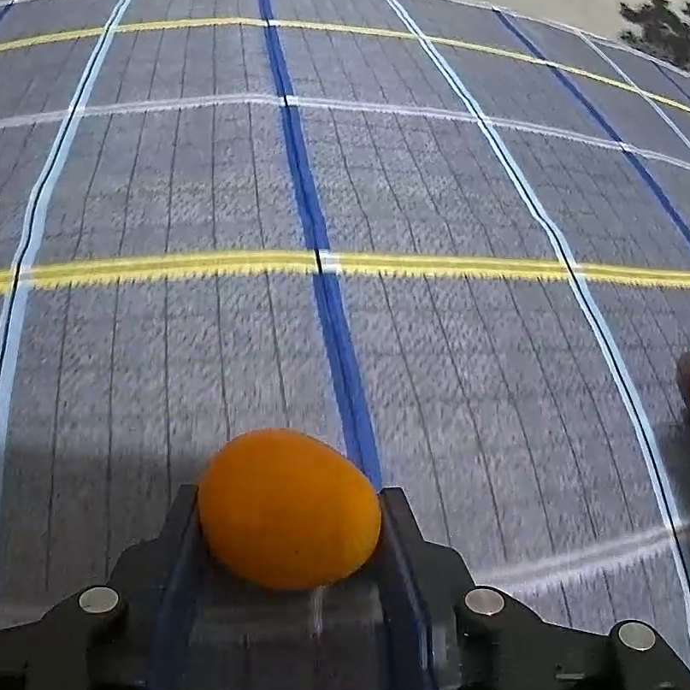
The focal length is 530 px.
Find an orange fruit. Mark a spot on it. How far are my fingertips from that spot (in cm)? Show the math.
Where the fingertips would meet: pixel (287, 499), depth ~ 13.1 cm
Orange fruit: pixel (288, 516), depth ~ 9.5 cm
Forward = object depth - fingertip depth = 9.5 - 13.1 = -3.6 cm
Right of the fingertips ~ 0.0 cm
Down from the fingertips ~ -0.6 cm
Straight-line distance = sqrt(forward**2 + right**2 + down**2) = sqrt((-3.6)**2 + 0.0**2 + (-0.6)**2) = 3.6 cm
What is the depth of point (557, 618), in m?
0.116
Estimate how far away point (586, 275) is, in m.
0.187
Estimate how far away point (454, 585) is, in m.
0.080
